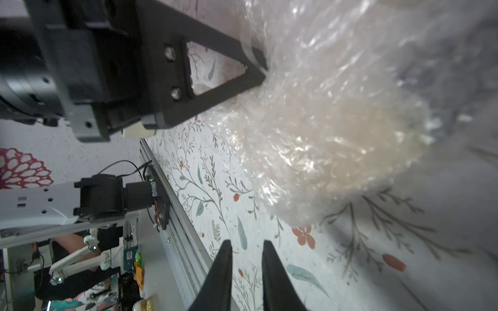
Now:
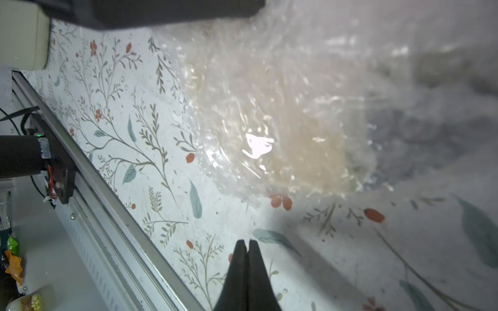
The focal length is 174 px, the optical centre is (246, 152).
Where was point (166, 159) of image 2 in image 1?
[221, 198]
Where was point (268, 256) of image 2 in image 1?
[301, 293]
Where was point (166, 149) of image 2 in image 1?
[221, 190]
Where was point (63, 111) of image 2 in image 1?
[163, 162]
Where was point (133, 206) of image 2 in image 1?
[202, 235]
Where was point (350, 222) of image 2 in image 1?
[370, 267]
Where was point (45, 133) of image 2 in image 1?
[154, 178]
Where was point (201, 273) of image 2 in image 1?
[251, 301]
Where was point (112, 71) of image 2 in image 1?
[188, 133]
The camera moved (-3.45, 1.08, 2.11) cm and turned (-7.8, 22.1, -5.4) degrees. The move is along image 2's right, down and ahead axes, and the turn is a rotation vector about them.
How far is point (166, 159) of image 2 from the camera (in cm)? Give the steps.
Match in image 1: (221, 198)
Lens distortion: small
With the camera's turn undone = (221, 198) rotated by (7.8, -22.1, 5.4) degrees = (142, 172)
Parallax in x = 142 − 166 = -24 px
Pixels from centre = 142 − 246 = -104 px
Depth = (focal length × move right − pixels from centre × move ahead) ÷ parallax = (174 × (-3.45) − (-104) × 2.11) ÷ (-24) = (-600.3 − (-219.44)) ÷ (-24) = -380.86 ÷ (-24) = 15.9 cm
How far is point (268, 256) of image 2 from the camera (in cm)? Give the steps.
Match in image 1: (301, 293)
Lens distortion: small, but non-square pixels can throw off triangulation
Depth ≈ 11.6 cm
